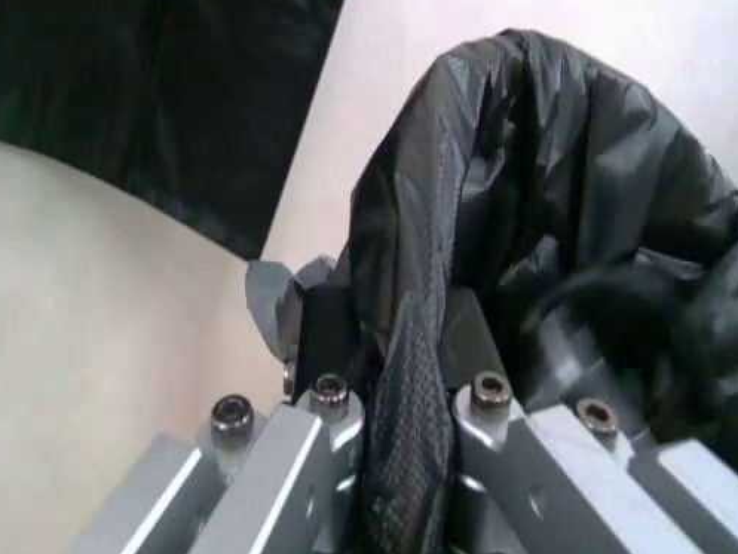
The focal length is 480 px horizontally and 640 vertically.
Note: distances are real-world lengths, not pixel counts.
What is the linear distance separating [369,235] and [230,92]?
15.5cm

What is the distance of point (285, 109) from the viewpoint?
0.258 meters

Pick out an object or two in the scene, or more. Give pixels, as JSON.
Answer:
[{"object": "garbage bag", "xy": [563, 199]}]

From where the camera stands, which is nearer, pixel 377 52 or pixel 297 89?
pixel 297 89

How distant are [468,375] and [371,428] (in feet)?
0.073

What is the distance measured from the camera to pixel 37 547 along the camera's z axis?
348 mm

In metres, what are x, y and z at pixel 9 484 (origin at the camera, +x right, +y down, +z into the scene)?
(-0.253, 0.110, 0.318)

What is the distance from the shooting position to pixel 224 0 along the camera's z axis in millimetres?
225

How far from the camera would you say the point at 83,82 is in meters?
0.213

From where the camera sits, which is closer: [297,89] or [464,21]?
[297,89]

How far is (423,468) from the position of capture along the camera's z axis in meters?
0.091

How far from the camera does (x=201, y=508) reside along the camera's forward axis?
78 mm

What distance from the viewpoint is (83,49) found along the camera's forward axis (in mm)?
208

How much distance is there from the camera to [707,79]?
1.940ft

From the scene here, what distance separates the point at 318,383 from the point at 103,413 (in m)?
0.312

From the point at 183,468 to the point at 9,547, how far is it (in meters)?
0.373

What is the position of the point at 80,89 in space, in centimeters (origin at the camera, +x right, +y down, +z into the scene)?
(-13.5, -6.6, 21.4)

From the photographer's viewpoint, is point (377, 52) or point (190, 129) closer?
point (190, 129)
